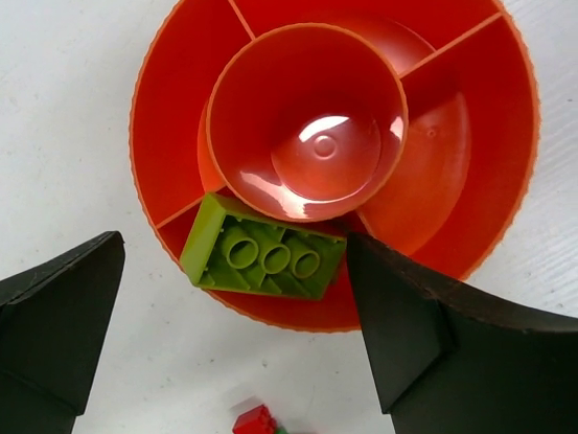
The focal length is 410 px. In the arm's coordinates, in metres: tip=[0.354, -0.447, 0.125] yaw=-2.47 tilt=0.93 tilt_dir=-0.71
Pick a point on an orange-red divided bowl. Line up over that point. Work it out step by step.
Orange-red divided bowl: at (282, 72)
Spot straight below the gripper: (231, 240)
Error right in the picture ≈ 0.018 m
Error up in the picture ≈ 0.064 m
Picture right, in the arm's axes = (cos(yaw), sin(yaw)) = (cos(-2.47), sin(-2.47)) = (-0.783, -0.622)
Picture up, in the arm's axes = (-sin(yaw), cos(yaw)) = (0.622, -0.783)
Move = error right × picture right + error up × picture up = 0.018 × (-0.783, -0.622) + 0.064 × (0.622, -0.783) = (0.026, -0.061) m
New position = tip + move = (0.354, -0.447) + (0.026, -0.061) = (0.380, -0.508) m
Distance to move = √(0.026² + (-0.061)²) = 0.066 m
Lined up before moving (within 0.02 m)? 0.066 ≥ 0.02, so no
